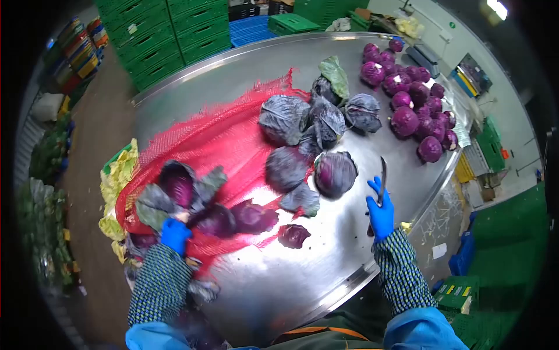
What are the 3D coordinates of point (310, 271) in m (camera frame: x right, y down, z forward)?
(0.071, 0.287, 0.463)

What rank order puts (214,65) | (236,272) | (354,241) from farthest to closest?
(214,65) > (354,241) > (236,272)

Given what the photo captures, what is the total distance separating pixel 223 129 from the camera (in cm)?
55.9

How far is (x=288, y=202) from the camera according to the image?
0.501m

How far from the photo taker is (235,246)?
43.1 cm

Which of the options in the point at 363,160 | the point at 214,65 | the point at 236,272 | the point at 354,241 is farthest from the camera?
the point at 214,65

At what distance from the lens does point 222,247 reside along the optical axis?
1.369ft

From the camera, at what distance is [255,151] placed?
0.557 meters

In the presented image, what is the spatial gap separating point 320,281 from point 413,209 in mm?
451

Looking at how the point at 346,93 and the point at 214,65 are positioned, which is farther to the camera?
the point at 214,65

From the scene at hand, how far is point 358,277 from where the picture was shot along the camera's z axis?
471 mm

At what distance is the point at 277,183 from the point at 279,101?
0.728ft

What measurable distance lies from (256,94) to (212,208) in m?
0.441

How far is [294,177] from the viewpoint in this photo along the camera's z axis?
45.0 centimetres

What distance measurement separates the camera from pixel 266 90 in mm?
648

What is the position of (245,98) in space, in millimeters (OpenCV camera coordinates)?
(-149, -274, 606)

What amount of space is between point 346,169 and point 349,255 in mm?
272

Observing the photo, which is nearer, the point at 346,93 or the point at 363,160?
the point at 346,93

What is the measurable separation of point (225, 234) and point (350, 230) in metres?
0.370

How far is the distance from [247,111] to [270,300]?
60.6cm

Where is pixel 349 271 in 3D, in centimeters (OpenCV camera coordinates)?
(19.6, 30.7, 47.1)

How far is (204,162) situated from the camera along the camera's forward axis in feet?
1.717

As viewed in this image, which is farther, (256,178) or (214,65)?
(214,65)
